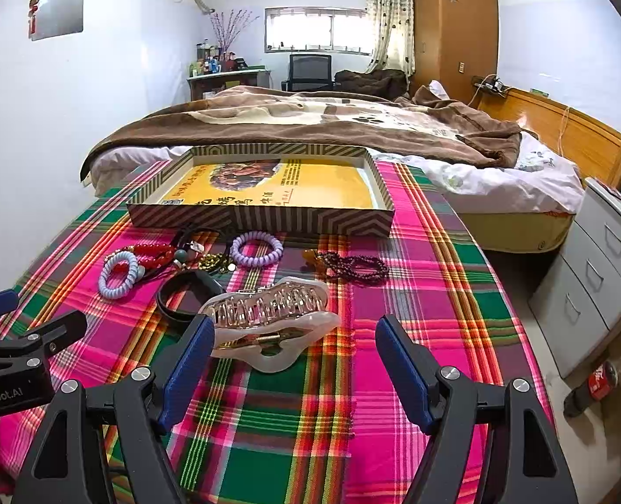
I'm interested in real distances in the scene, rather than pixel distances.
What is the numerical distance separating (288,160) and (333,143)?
0.31 metres

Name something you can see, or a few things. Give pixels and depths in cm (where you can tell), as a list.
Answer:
- cola bottle (598,383)
- plaid table (295,428): 13.8 cm
- striped shallow box (268,218): 28.4 cm

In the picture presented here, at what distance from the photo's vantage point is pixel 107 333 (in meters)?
0.17

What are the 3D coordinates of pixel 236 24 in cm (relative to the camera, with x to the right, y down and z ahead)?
(-73.2, -241.6, 200.6)

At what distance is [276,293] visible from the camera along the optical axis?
16.5cm

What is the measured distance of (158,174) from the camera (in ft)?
1.14

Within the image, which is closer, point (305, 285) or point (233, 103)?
point (305, 285)

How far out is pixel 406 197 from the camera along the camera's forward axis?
380 mm

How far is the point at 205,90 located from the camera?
2.24 metres

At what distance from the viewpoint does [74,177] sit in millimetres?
1030

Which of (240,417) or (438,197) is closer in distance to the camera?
(240,417)

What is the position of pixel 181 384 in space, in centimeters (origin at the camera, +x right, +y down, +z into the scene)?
(-4.1, 4.3, 7.2)

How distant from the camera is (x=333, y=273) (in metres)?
0.25

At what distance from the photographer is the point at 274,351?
0.17 m

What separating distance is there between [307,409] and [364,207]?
0.26 m

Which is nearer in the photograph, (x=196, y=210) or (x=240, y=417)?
(x=240, y=417)

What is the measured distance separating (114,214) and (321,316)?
0.36 metres
